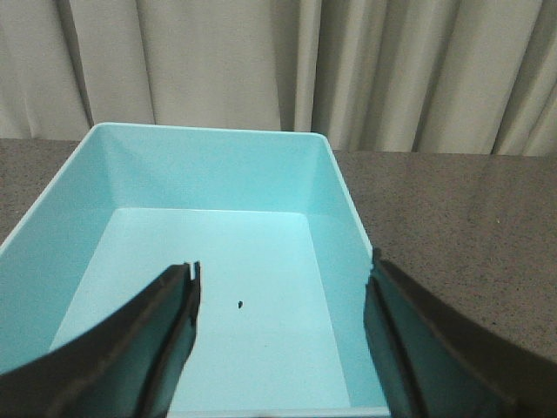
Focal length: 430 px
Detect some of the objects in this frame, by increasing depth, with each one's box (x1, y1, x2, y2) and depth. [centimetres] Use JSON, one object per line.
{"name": "small black object", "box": [0, 263, 200, 418], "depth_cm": 7.6}
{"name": "small black object", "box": [364, 251, 557, 418], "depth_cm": 7.9}
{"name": "light blue bin", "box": [0, 124, 388, 417], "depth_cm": 48.0}
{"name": "beige curtain", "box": [0, 0, 557, 155], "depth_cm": 67.1}

